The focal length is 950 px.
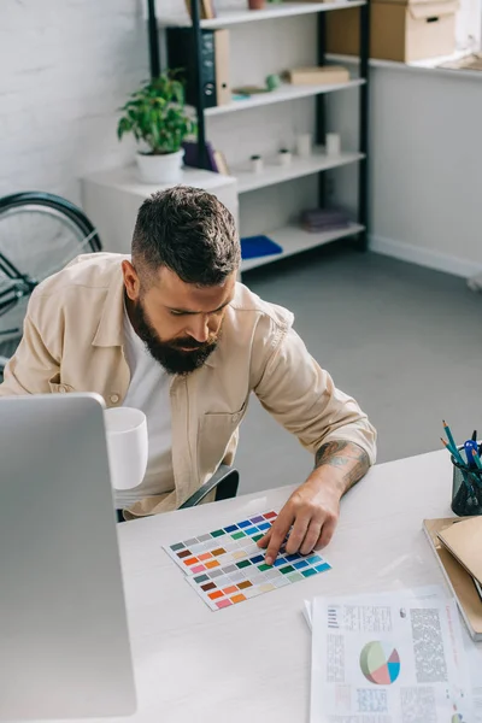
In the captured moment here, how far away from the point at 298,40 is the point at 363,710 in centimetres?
383

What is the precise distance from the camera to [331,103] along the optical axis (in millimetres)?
4637

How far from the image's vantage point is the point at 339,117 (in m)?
4.63

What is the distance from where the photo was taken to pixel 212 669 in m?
1.19

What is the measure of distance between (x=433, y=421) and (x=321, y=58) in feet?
7.23

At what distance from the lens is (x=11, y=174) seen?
3.53m

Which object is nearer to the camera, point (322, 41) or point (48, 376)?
point (48, 376)

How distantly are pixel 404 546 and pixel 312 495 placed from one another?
16cm

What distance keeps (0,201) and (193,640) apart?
2501 millimetres

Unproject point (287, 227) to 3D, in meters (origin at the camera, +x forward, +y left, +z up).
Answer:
(4.69, -0.23, 0.66)

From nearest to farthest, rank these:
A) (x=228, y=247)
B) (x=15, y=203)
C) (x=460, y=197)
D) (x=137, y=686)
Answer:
(x=137, y=686) < (x=228, y=247) < (x=15, y=203) < (x=460, y=197)

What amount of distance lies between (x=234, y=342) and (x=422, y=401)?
1.71m

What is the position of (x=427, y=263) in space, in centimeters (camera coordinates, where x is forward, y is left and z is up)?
(443, -87, 46)

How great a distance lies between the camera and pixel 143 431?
1.28 meters

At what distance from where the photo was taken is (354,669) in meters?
1.18

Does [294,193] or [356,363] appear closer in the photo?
[356,363]

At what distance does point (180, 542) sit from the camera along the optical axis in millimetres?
1418

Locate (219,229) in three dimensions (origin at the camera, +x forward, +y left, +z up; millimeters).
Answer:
(1499, 33, 208)

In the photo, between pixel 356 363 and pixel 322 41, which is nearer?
pixel 356 363

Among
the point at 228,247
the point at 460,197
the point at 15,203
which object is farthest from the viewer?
the point at 460,197

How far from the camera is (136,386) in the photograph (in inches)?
66.5

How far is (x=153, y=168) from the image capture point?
3520 millimetres

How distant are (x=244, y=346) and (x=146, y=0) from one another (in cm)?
252
